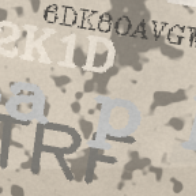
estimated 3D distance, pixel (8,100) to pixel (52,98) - 1 cm
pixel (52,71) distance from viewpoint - 13 cm
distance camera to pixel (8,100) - 13 cm
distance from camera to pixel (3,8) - 12 cm
